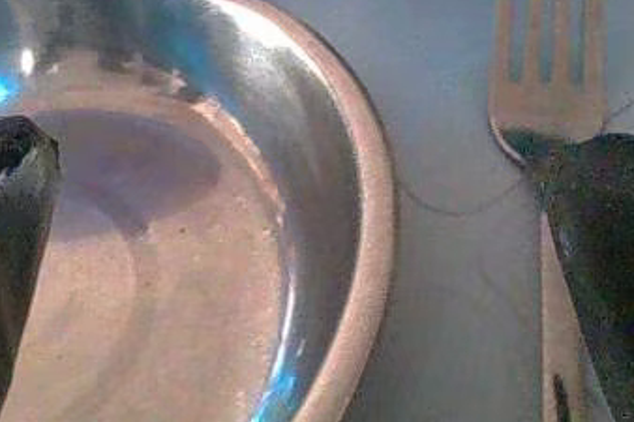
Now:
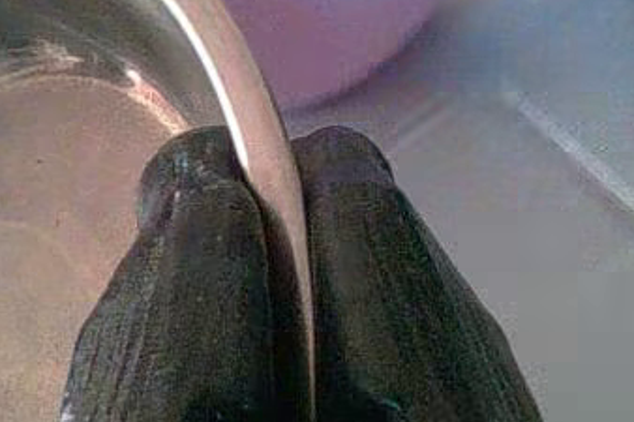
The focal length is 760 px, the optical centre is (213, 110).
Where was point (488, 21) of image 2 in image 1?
out of view
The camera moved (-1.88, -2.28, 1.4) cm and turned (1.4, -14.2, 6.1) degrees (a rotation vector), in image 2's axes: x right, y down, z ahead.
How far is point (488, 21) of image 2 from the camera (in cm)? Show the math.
Same point in image 1: out of view, so can't triangulate
Depth: about 21.7 cm
